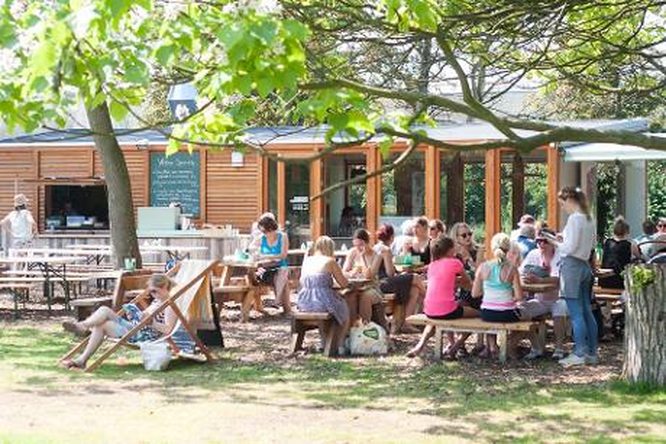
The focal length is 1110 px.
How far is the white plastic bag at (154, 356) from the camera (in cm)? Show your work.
Opposite edges: (141, 356), (172, 356)
True span ≈ 26.4 cm
Span in the image = 172 - 141 = 31 px
Depth = focal length * true span / span in the image = 1110 * 26.4 / 31 = 945.3 cm
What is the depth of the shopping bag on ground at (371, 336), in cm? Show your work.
Opposite edges: (349, 338), (387, 338)
True span ≈ 35.4 cm
Span in the image = 387 - 349 = 38 px
Depth = focal length * true span / span in the image = 1110 * 35.4 / 38 = 1034.1 cm
